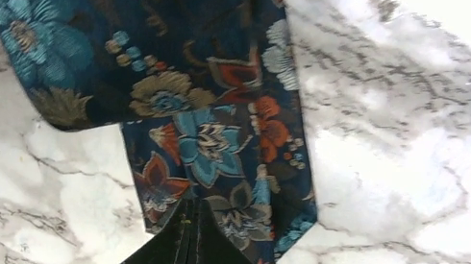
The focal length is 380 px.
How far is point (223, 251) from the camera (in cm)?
9.3
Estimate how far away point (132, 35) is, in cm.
8.8
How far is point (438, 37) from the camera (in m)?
0.13
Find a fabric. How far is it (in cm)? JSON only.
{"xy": [153, 26], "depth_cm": 8.7}
